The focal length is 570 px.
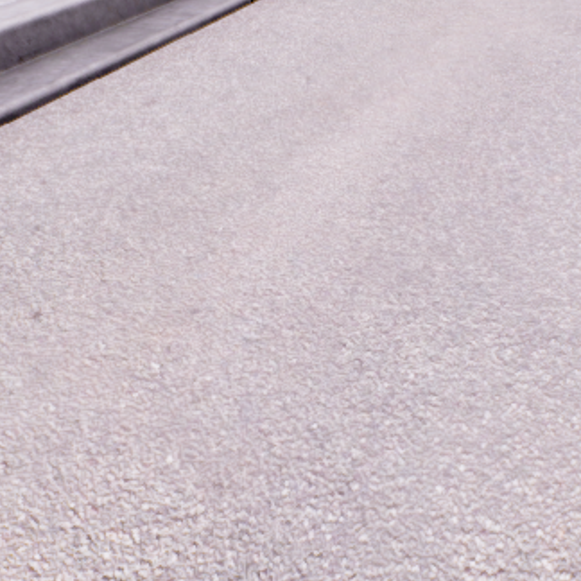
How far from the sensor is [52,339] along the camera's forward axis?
158 centimetres

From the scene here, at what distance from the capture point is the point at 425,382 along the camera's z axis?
1396mm

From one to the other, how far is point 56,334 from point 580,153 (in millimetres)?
1975

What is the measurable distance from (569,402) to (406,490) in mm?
456

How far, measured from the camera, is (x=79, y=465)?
129cm

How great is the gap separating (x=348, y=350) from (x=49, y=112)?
2.09m

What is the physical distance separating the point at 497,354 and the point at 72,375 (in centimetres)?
108

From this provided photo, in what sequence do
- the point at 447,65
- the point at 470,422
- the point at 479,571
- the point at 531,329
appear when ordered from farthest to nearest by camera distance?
the point at 447,65, the point at 531,329, the point at 470,422, the point at 479,571

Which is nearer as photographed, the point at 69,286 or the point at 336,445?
the point at 336,445

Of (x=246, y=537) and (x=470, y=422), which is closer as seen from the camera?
(x=246, y=537)

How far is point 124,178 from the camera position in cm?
223

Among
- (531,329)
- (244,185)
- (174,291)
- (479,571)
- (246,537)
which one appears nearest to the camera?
(479,571)

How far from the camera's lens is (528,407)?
132cm

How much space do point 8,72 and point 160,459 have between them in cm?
259

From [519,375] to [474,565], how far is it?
0.49m

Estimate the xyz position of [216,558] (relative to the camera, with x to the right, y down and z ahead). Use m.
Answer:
(-0.14, 0.51, 1.11)

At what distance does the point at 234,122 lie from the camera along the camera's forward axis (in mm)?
2559

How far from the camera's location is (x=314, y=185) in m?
2.11

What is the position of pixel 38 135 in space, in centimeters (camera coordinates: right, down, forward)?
(-113, -70, 257)

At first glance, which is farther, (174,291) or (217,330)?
(174,291)

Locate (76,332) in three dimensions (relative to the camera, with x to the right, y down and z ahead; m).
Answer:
(-0.59, 0.11, 1.60)

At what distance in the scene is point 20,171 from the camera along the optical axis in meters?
2.32

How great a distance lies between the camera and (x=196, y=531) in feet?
3.79
